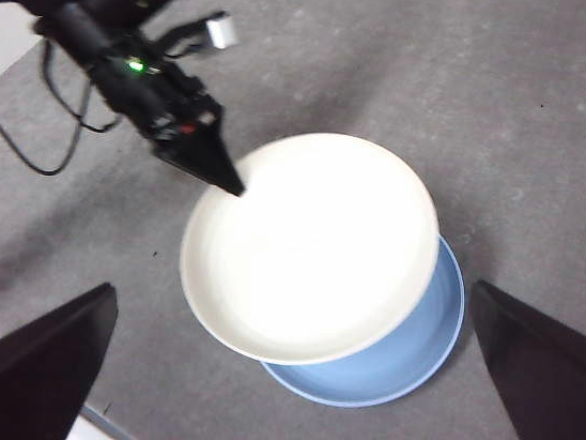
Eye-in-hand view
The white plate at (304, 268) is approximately 19 cm in width.
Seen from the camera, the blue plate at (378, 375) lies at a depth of 41 cm.
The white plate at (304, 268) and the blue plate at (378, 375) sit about 12 cm from each other.
